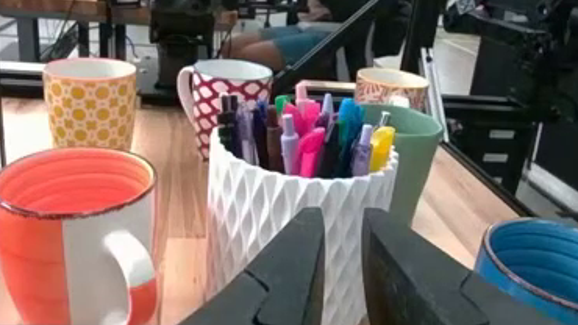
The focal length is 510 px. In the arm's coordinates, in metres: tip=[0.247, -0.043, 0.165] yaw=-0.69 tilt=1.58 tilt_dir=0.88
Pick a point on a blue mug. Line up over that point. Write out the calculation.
Blue mug: at (553, 264)
Where the gripper would land: below the picture
Error right in the picture ≈ 0.152 m
Error up in the picture ≈ 0.166 m
Picture right, in the arm's axes = (cos(yaw), sin(yaw)) = (cos(-0.69), sin(-0.69)) = (0.771, -0.637)
Picture up, in the arm's axes = (-sin(yaw), cos(yaw)) = (0.637, 0.771)
Move = error right · picture right + error up · picture up = 0.152 · (0.771, -0.637) + 0.166 · (0.637, 0.771) = (0.223, 0.031) m
Target = tip + move = (0.247, -0.043) + (0.223, 0.031) = (0.470, -0.012) m
Length of the move = √(0.223² + 0.031²) = 0.225 m
Lined up already (within 0.02 m)? 0.225 ≥ 0.02, so no
